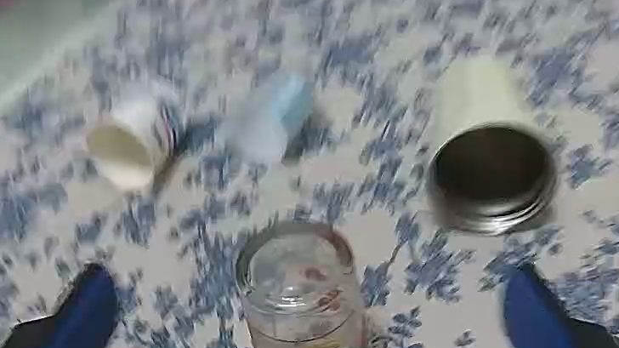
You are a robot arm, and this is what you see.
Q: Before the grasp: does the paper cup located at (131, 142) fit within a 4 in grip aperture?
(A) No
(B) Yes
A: (B) Yes
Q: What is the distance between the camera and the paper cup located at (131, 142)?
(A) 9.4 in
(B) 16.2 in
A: (B) 16.2 in
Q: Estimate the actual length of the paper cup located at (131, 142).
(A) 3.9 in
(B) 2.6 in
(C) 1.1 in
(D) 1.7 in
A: (A) 3.9 in
